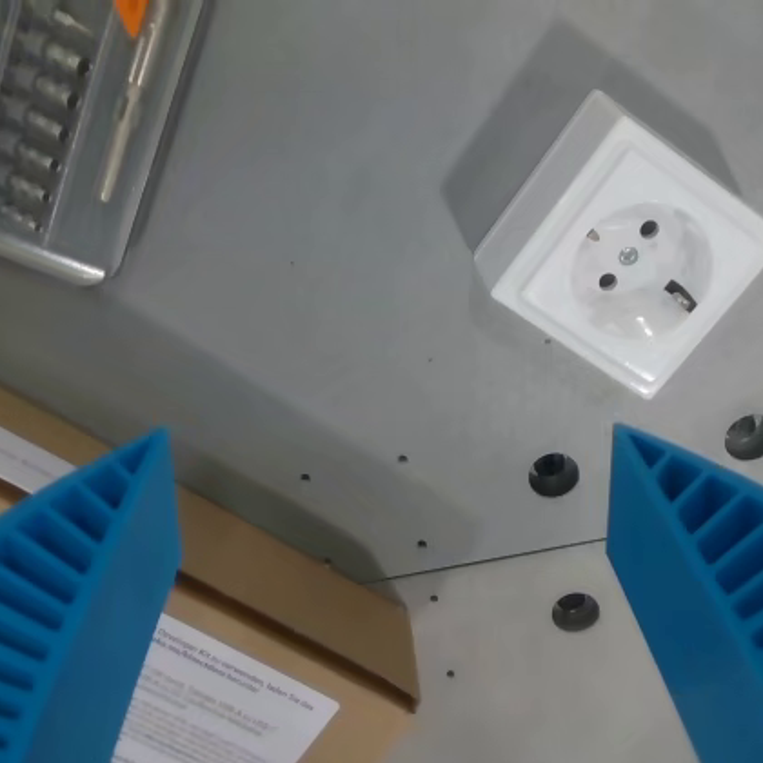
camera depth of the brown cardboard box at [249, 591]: 36.4 cm
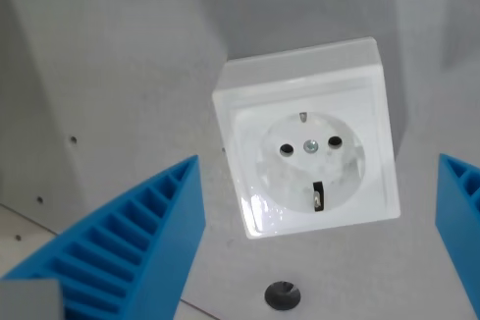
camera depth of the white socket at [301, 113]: 21.8 cm
